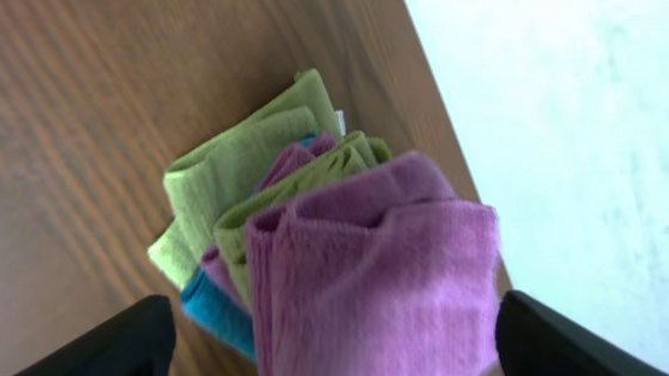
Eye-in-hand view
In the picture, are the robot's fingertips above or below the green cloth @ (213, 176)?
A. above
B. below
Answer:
B. below
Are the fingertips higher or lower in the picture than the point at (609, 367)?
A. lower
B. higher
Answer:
B. higher
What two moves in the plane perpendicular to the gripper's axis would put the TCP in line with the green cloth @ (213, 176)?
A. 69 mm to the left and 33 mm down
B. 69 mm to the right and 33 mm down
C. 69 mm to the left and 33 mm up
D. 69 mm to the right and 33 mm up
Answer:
A. 69 mm to the left and 33 mm down
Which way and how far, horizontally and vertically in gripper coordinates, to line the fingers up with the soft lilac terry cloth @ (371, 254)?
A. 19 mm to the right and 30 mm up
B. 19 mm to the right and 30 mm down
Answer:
B. 19 mm to the right and 30 mm down
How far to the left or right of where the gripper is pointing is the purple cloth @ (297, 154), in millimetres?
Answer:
18 mm to the left
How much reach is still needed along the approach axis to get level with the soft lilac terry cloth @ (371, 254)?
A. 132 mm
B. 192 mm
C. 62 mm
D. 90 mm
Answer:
C. 62 mm
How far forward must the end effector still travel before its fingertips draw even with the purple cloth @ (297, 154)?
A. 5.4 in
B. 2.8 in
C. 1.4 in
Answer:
A. 5.4 in
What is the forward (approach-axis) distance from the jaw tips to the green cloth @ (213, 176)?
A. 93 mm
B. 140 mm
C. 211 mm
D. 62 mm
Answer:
B. 140 mm
